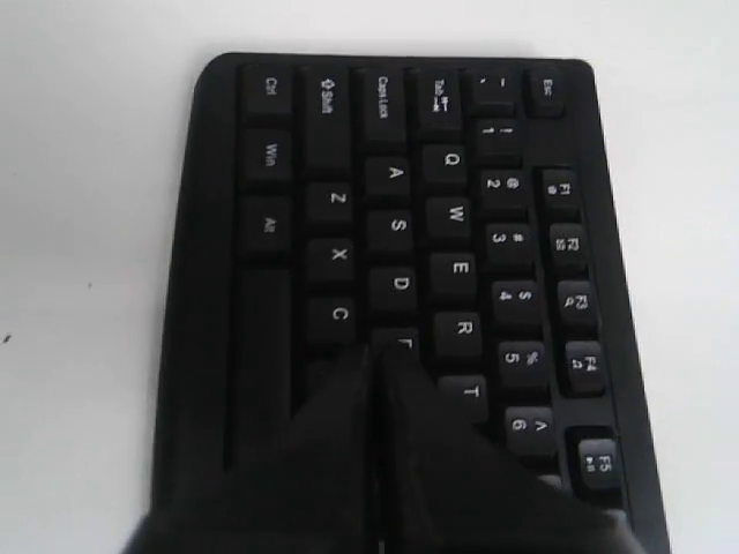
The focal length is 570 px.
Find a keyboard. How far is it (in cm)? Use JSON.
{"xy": [417, 202], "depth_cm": 18.6}
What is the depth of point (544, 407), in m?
0.168
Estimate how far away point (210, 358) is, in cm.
16.9
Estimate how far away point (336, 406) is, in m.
0.087
